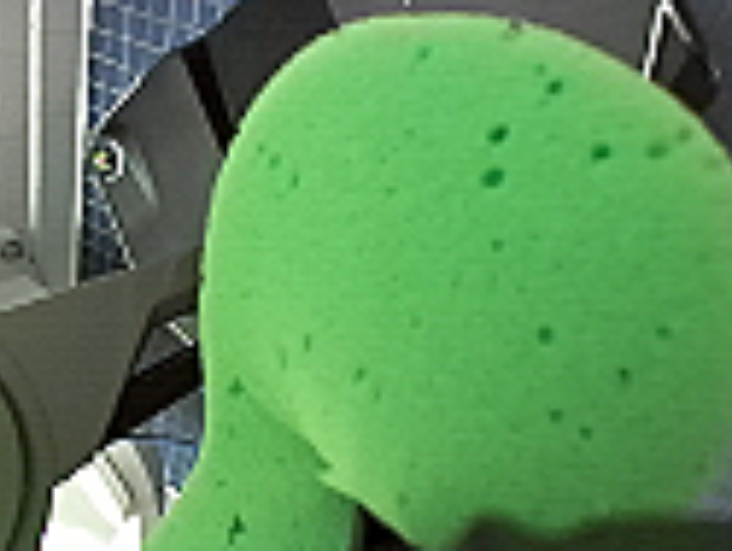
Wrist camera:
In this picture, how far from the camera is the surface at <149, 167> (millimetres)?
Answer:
Approximately 641 mm.
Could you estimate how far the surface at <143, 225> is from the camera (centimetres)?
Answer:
Approximately 67 cm.
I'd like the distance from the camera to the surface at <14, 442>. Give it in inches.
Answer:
Approximately 7 in.
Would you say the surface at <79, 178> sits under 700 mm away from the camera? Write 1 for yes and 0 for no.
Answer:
0
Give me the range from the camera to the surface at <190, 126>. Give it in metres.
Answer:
Approximately 0.59 m.
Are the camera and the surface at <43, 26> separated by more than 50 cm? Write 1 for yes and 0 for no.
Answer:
1
